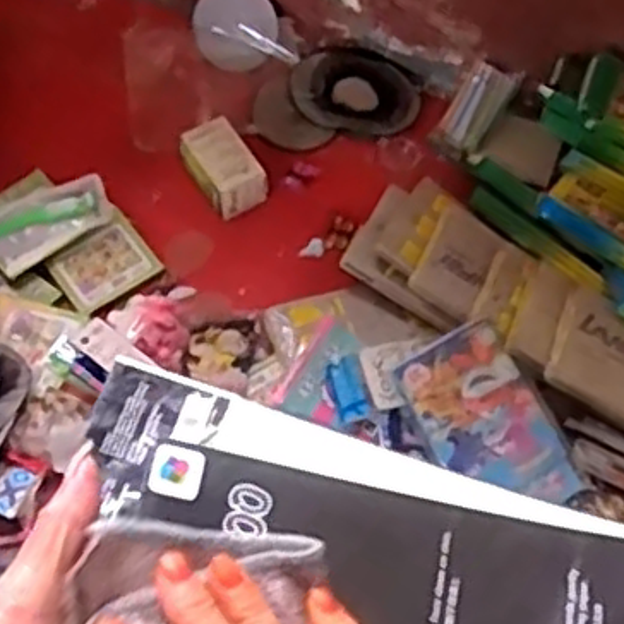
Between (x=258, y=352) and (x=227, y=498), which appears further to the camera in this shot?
(x=258, y=352)

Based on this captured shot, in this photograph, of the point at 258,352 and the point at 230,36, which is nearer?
the point at 258,352

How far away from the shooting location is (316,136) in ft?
3.44

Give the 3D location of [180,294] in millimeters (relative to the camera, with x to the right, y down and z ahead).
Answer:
(-125, -17, 959)

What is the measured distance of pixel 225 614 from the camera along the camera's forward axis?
1.182 ft

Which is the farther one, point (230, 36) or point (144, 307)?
point (230, 36)

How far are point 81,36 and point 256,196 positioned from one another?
30.0 centimetres

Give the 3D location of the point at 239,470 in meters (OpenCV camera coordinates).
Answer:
(-0.029, 0.063, 0.394)

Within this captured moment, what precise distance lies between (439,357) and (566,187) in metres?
0.20

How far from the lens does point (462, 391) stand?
830mm

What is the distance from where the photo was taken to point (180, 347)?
2.977 feet

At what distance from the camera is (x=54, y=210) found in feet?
3.17

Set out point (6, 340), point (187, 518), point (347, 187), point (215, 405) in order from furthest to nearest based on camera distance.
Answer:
1. point (347, 187)
2. point (6, 340)
3. point (215, 405)
4. point (187, 518)

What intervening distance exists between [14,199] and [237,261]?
0.729ft

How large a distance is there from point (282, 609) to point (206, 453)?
67 millimetres

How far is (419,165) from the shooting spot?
1015 mm

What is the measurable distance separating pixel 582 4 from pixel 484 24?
4.20 inches

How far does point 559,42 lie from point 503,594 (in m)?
0.73

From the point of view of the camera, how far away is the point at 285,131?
105.4cm

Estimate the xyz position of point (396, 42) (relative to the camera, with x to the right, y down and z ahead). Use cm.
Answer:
(8.9, -28.3, 104.9)

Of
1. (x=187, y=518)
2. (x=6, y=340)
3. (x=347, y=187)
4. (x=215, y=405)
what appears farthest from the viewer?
(x=347, y=187)

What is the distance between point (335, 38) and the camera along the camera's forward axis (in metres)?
1.07

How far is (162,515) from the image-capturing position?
1.245 feet
